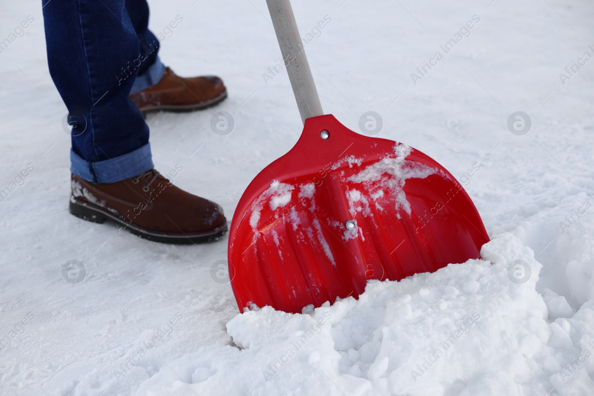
width (the red plastic shovel blade): 37.7cm
the brown leather boot at pixel (150, 208) physical width: 12.1cm
the brown leather boot at pixel (150, 208) long side: 28.7cm
